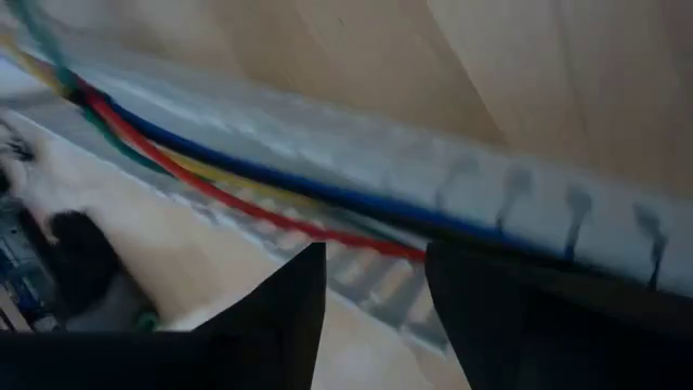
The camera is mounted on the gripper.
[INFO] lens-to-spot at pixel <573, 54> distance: 96 mm
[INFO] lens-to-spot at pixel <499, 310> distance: 69 mm
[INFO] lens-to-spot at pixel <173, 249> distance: 281 mm
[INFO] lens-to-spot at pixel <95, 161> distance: 304 mm
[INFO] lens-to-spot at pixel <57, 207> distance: 414 mm
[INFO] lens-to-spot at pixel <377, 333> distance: 182 mm
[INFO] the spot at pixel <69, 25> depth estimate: 243 mm
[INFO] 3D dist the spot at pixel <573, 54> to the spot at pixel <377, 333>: 147 mm
